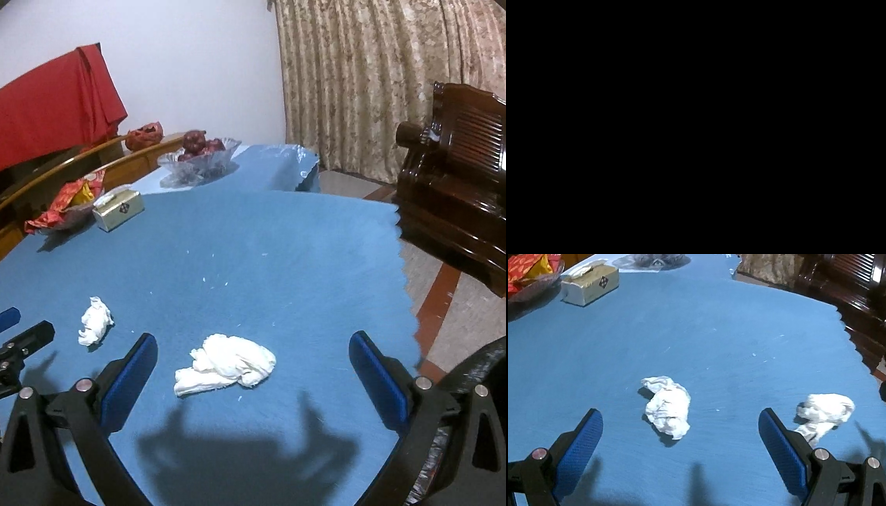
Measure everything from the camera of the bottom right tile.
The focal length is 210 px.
Which is the far one, the worktop at (645, 343) or the crumpled tissue at (667, 406)?
Answer:
The worktop is farther.
Before the grasp: does the crumpled tissue at (667, 406) fit within a 0.92 in grip aperture? Return a boolean.
Answer:
False
How much is the distance from the crumpled tissue at (667, 406) to the worktop at (645, 343), in inches?
Answer:
That's roughly 5.6 in.
